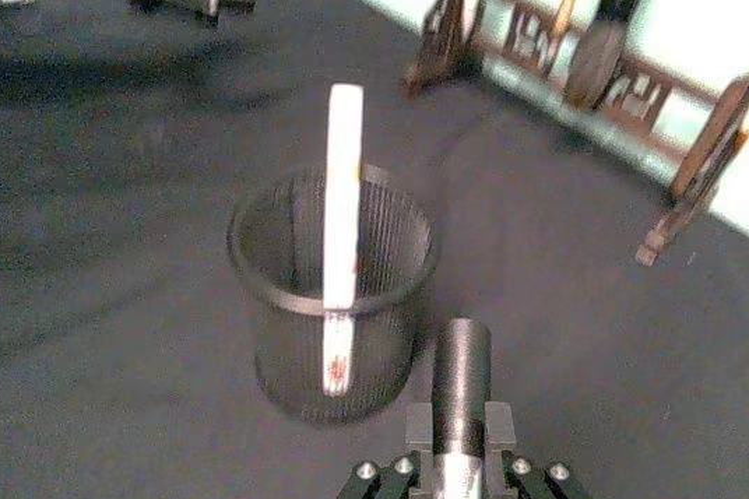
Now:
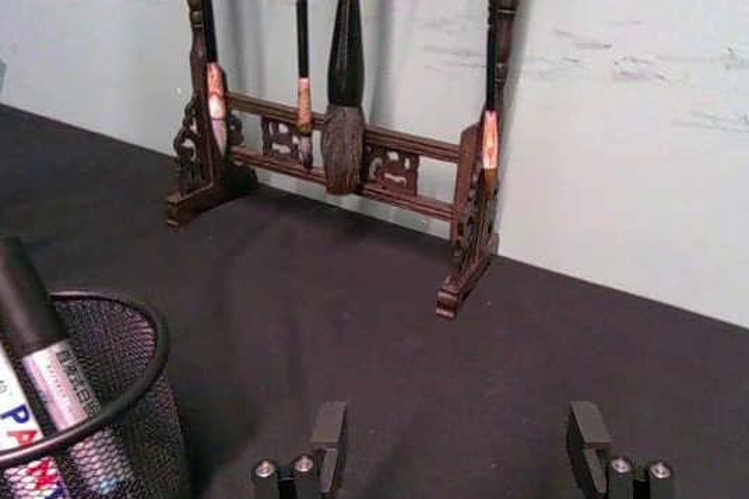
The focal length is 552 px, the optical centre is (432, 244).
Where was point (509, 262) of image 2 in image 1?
[716, 220]
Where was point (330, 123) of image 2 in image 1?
[591, 38]
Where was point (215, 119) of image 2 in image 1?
[468, 2]
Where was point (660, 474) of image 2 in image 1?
on the gripper
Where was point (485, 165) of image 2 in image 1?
[743, 128]
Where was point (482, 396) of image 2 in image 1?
[665, 351]
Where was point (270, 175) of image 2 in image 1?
[496, 63]
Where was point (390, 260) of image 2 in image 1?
[599, 185]
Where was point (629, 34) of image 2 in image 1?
out of view
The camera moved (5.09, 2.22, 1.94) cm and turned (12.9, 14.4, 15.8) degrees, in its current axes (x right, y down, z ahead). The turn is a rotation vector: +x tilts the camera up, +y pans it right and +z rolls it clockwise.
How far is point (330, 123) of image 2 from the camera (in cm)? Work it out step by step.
Match in image 1: (591, 38)
Lens distortion: small
Corrected for the turn = (591, 38) rotated by (-12.9, -14.4, -15.8) degrees = (404, 160)
Parallax in x = 404 − 330 = 74 px
Pixels from centre = 404 − 432 = -28 px
Depth = (focal length × move right − pixels from centre × move ahead) ÷ parallax = (552 × 5.09 − (-28) × 1.94) ÷ 74 = (2809.68 − (-54.32)) ÷ 74 = 2864 ÷ 74 = 38.7 cm
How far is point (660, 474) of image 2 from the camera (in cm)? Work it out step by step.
Match in image 1: it moves with the camera, so can't triangulate
Estimated depth ≈ 13.2 cm
